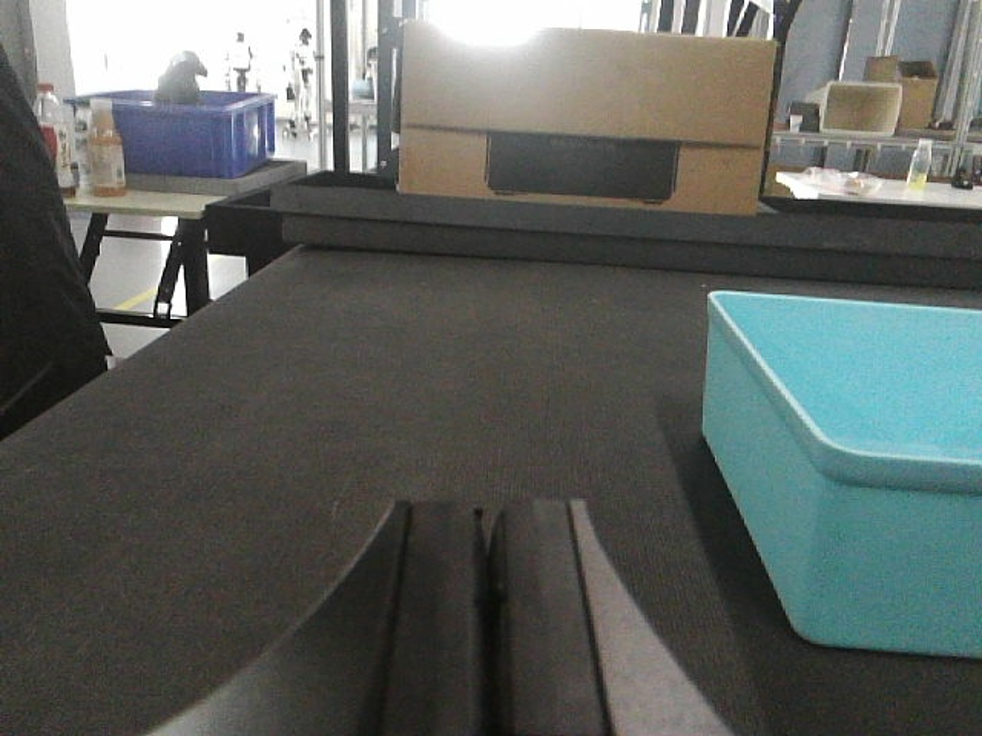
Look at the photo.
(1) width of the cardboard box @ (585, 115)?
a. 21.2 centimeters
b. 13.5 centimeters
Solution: a. 21.2 centimeters
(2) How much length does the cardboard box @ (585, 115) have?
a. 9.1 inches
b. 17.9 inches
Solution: b. 17.9 inches
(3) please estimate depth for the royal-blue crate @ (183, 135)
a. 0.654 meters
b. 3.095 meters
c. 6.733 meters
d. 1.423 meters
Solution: d. 1.423 meters
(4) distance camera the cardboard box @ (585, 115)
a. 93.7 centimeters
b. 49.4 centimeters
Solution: a. 93.7 centimeters
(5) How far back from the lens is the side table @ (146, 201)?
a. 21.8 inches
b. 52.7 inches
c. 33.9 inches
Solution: b. 52.7 inches
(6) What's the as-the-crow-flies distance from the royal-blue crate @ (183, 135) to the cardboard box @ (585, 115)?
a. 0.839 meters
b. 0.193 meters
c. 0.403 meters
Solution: a. 0.839 meters
